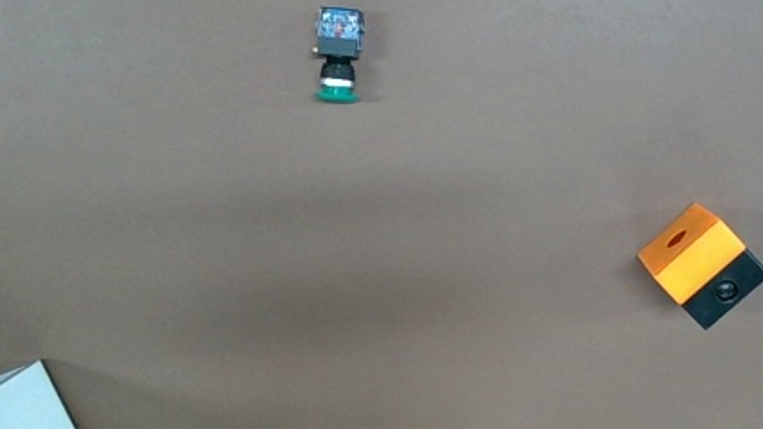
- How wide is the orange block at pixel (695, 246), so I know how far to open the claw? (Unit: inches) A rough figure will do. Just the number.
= 3
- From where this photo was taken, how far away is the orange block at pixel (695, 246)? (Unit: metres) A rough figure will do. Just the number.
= 0.56
